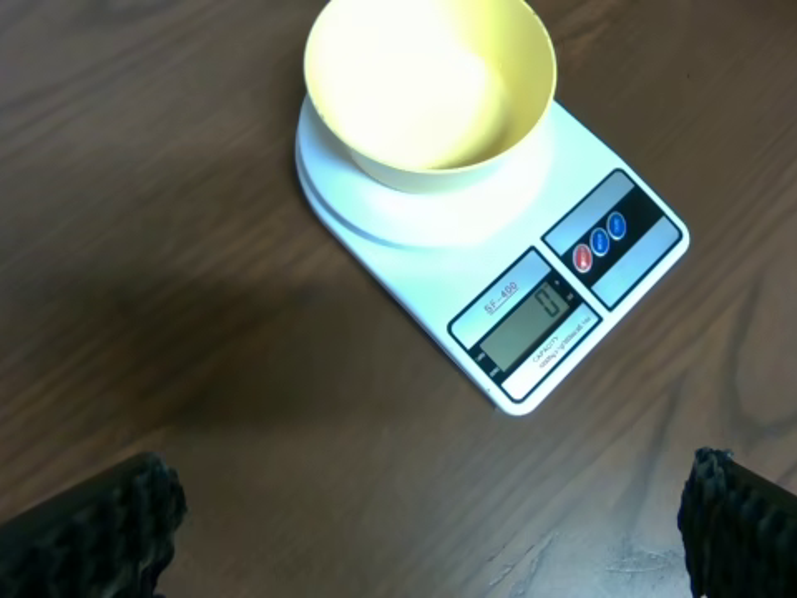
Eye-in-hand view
How far apart sideways are the gripper tips and the scale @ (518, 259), and in what direction in millimetres?
=> right 45
How would you describe where the yellow scoop is, relative to the fingers, on all three gripper axes in millimetres?
=> left 4, then up 56, then forward 252
Does the TCP fall short of the scale after 370 millimetres along its heading?
=> no
